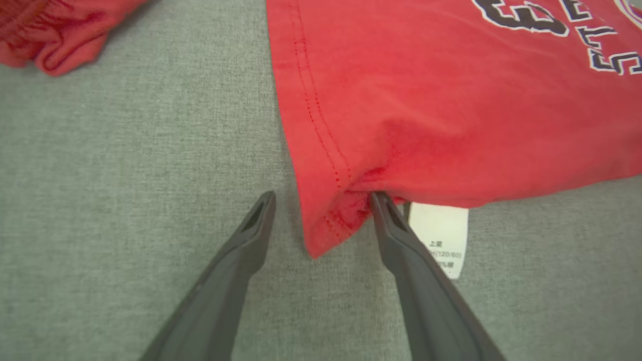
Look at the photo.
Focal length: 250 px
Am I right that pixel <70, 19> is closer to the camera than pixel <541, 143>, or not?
Yes.

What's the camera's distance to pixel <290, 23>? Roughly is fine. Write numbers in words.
Five inches.

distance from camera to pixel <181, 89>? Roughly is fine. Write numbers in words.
Four inches.

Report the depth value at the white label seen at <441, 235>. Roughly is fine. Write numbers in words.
Four inches.

